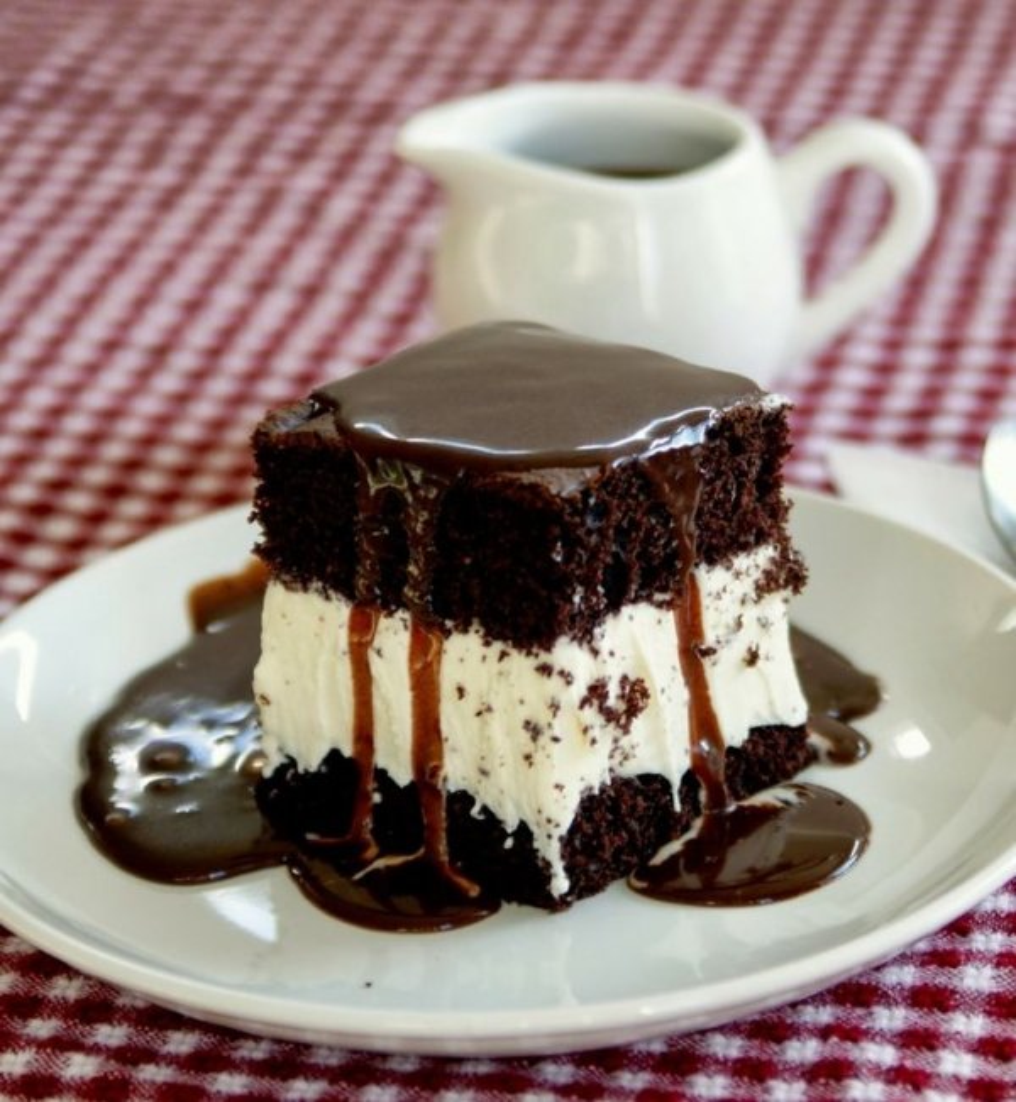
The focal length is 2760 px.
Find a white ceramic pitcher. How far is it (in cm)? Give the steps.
Location: (651, 219)
Opposite edges: (397, 148), (915, 249)
Size in pixels = √((915 − 397)² + (249 − 148)²) = 528 px
Real size ≈ 10.5 cm
Distance = focal length × real size / size in pixels = 2760 × 10.5 / 528 = 54.9 cm
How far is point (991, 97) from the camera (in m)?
0.74
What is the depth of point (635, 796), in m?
0.43
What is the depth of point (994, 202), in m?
0.68
